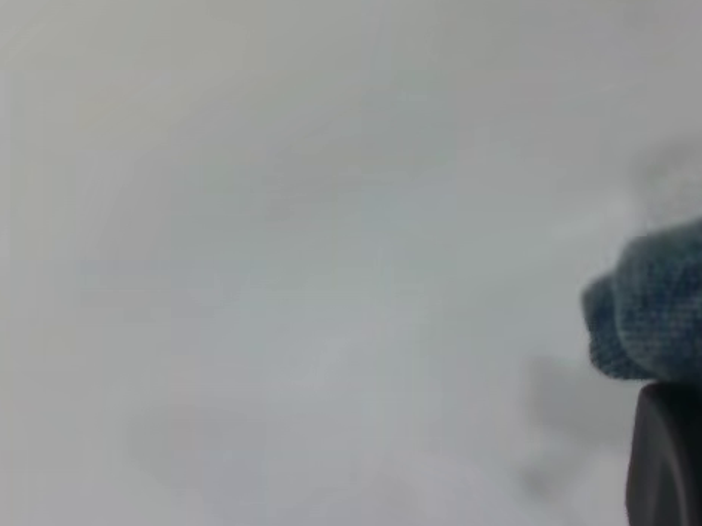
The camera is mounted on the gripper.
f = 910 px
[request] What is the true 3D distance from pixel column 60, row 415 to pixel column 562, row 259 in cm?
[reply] 19.3 centimetres
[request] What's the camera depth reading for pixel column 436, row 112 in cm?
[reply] 26.2 centimetres
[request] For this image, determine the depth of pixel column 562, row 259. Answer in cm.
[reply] 25.0 centimetres
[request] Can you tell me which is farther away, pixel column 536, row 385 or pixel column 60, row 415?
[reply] pixel column 60, row 415
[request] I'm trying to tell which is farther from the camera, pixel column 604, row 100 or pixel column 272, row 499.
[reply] pixel column 272, row 499
